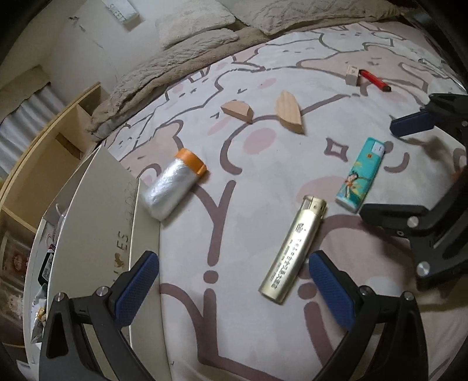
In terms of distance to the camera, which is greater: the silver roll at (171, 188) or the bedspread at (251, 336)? silver roll
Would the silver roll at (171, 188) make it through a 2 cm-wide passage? no
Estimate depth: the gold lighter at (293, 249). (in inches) 4.5
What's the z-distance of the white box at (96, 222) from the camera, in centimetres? 12.6
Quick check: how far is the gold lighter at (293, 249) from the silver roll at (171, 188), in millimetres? 144
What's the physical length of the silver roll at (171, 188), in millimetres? 85
